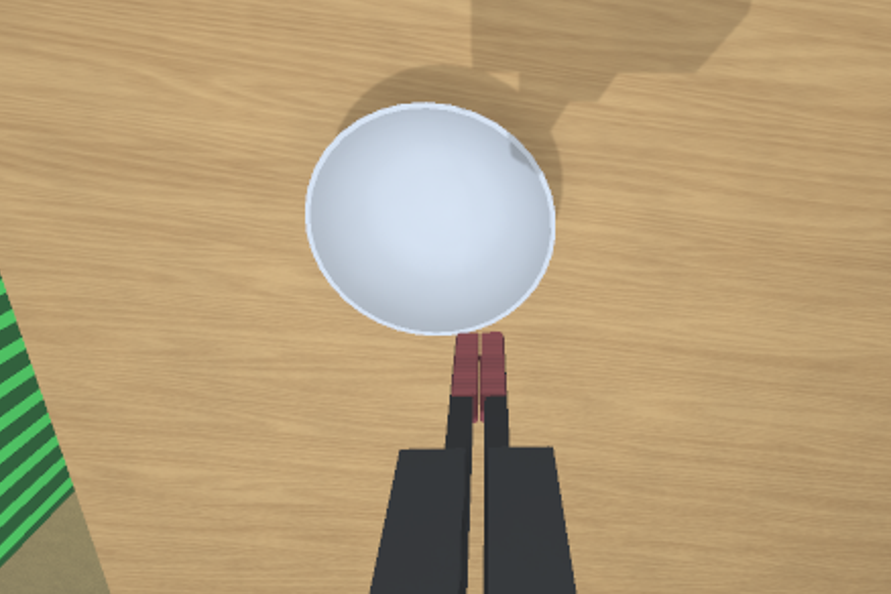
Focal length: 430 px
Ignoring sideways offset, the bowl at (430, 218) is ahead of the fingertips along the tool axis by 142 mm.
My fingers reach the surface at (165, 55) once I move 187 mm left, 95 mm up and 152 mm forward.
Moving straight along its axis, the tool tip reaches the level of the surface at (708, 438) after 133 mm.
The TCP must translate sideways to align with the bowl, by 36 mm left.
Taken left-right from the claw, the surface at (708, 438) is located 196 mm right.
